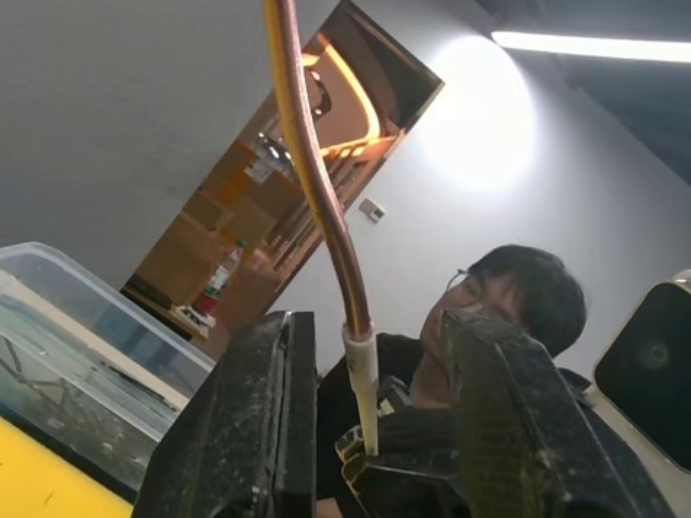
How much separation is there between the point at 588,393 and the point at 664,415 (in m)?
0.02

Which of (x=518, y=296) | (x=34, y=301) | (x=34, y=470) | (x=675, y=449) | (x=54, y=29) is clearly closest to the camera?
(x=675, y=449)

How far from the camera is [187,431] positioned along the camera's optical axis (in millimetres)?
66

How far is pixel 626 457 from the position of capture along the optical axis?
0.207ft

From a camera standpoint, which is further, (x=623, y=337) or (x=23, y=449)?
(x=23, y=449)

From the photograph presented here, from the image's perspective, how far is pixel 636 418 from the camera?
16.8 cm

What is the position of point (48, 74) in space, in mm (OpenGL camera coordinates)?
(-318, 198, -603)

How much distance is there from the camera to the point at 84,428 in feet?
0.94

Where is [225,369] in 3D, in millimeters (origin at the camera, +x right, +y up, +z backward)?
(-16, -14, -73)

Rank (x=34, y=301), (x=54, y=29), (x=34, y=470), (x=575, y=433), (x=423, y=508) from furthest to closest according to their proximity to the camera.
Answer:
(x=54, y=29) > (x=34, y=301) > (x=34, y=470) > (x=423, y=508) > (x=575, y=433)

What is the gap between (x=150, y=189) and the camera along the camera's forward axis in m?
0.85

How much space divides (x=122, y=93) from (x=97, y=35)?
0.08 metres

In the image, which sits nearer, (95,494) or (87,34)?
(95,494)

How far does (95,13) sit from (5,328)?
0.46 metres

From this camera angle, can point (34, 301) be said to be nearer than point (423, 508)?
No

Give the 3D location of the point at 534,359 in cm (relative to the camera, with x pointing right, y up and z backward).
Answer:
(2.5, -1.3, -7.6)

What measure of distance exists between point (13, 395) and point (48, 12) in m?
0.47

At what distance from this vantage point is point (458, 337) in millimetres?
89

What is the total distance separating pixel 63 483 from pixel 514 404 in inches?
9.73

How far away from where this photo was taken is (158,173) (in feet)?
2.76

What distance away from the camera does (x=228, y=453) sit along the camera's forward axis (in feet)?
0.20

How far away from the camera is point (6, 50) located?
1.915 ft

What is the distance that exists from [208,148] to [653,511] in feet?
2.95
